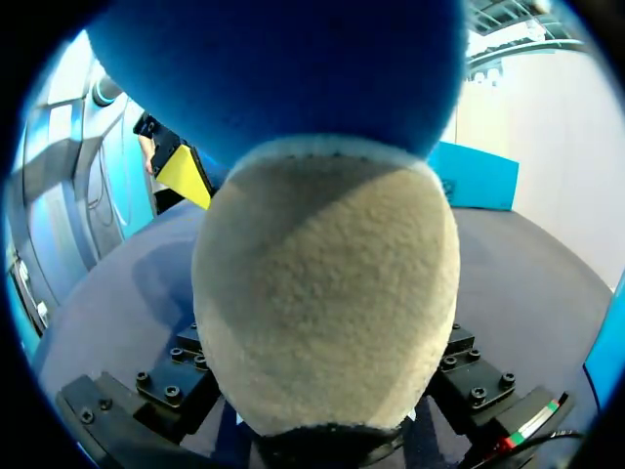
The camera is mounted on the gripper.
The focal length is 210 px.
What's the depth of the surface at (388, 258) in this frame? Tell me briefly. The estimated depth of the surface at (388, 258) from the camera is 4.4 centimetres.
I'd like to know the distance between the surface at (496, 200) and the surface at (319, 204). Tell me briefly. The surface at (496, 200) and the surface at (319, 204) sit about 56.6 centimetres from each other.
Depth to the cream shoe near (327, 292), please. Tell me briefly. The cream shoe near (327, 292) sits 4.3 centimetres from the camera.
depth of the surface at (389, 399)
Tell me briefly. In this image, the depth of the surface at (389, 399) is roughly 4.2 centimetres.
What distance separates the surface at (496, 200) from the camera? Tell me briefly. The surface at (496, 200) appears at a camera distance of 38.8 centimetres.
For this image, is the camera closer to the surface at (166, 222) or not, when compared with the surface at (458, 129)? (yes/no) Yes
